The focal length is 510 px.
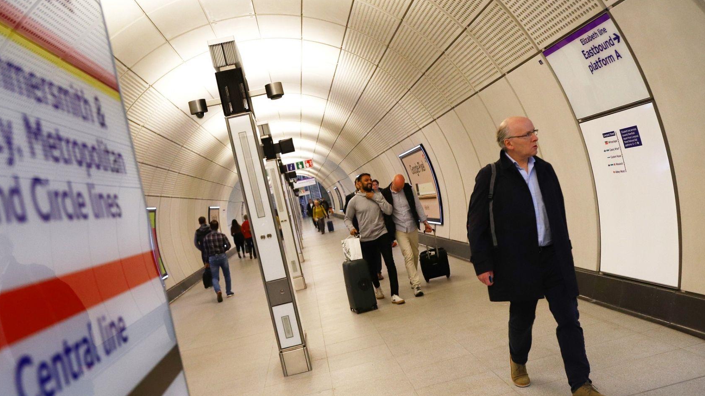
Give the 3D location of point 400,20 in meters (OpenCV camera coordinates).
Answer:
(0.78, -2.86, 8.25)

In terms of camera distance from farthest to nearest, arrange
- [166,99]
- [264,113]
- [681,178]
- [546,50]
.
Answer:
[264,113] > [166,99] > [546,50] > [681,178]

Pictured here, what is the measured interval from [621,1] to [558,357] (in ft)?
10.7

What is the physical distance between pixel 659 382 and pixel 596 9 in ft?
11.2

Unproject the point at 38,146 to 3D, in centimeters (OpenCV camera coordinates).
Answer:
(-59, -10, 99)

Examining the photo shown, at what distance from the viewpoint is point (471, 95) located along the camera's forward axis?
8.66 metres

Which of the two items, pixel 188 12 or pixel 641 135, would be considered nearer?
pixel 641 135

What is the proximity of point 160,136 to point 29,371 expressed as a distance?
13.1 m

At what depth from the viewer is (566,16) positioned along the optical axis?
5.34 metres

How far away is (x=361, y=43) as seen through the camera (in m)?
10.1

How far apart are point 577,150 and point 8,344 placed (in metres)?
6.50

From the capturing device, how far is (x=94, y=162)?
1.21 m

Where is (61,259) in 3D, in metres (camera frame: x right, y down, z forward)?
(-0.54, 0.12, 0.97)

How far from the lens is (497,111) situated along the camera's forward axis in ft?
26.4

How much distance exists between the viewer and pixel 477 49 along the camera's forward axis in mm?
7371

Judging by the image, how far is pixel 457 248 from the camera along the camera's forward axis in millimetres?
11758

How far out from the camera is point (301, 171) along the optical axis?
6407cm

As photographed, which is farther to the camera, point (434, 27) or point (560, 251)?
point (434, 27)

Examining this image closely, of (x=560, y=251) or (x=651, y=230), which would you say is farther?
(x=651, y=230)

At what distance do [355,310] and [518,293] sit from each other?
4361 millimetres

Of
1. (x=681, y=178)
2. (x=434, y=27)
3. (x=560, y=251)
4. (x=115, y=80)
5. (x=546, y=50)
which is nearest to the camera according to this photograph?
(x=115, y=80)

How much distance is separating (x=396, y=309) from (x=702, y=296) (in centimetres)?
394

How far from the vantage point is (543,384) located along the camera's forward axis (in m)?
4.01
